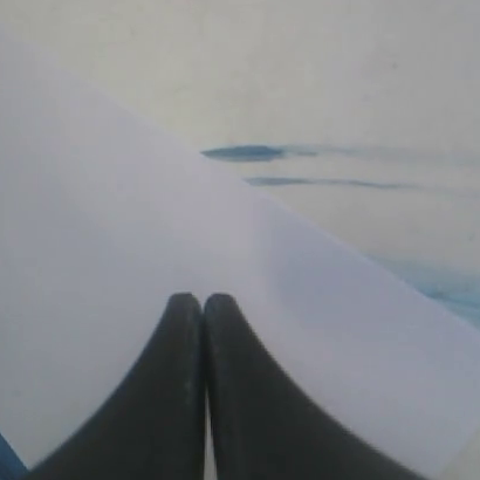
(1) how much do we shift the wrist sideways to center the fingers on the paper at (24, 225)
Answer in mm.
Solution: Left by 47 millimeters.
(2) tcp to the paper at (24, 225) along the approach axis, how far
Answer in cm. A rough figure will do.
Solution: 5 centimeters.
